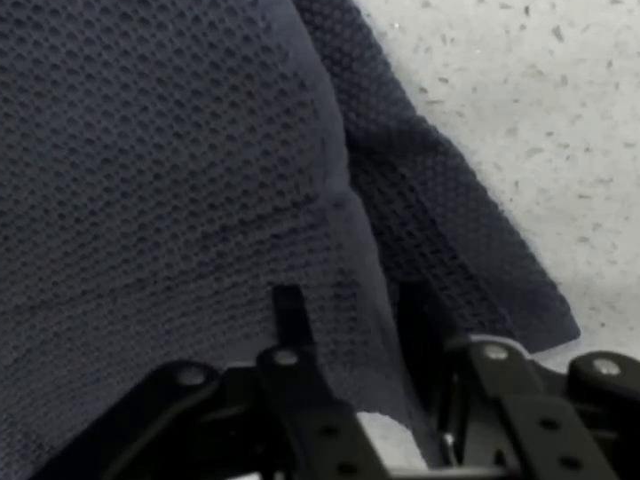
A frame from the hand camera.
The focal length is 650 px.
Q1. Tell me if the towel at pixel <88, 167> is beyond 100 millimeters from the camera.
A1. yes

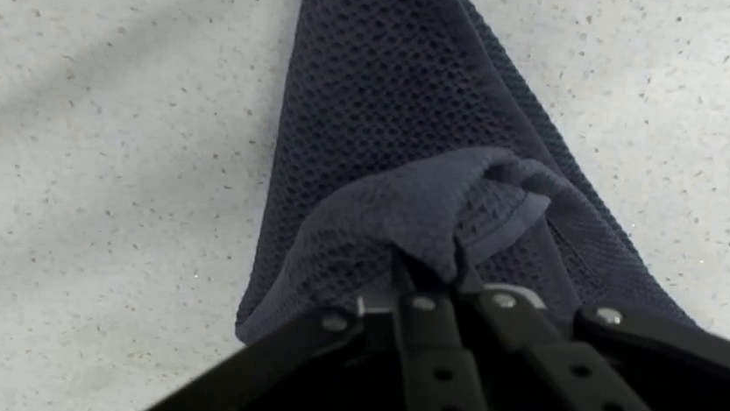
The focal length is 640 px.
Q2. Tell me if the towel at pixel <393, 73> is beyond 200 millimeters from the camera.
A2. yes

